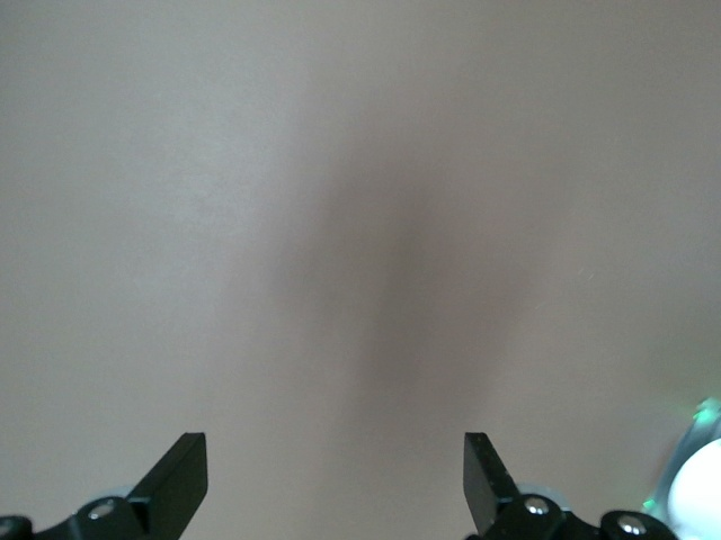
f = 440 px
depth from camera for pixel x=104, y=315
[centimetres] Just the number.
39.3

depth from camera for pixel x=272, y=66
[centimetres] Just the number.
38.2

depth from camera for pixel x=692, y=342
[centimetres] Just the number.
53.8

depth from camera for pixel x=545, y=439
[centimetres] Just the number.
52.1

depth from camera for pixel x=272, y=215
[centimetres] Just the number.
40.6

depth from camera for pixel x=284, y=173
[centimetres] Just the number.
40.1

